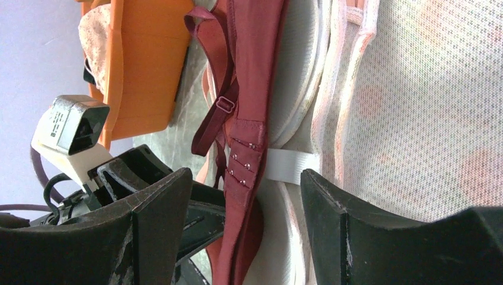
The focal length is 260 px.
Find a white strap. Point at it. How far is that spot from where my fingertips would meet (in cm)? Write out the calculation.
Where the fingertips would meet: at (246, 173), depth ≈ 14.9 cm
White strap: at (287, 161), depth ≈ 18.0 cm
Ahead = object depth − fingertip depth = 18.0 − 14.9 = 3.1 cm
Right of the fingertips ≈ 2.7 cm
Down from the fingertips ≈ -0.4 cm
Straight-line distance = √(ahead² + right² + down²) = √(3.1² + 2.7² + (-0.4)²) = 4.1 cm
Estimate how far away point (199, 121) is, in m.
0.36
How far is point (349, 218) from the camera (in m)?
0.07
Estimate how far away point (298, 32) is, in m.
0.17
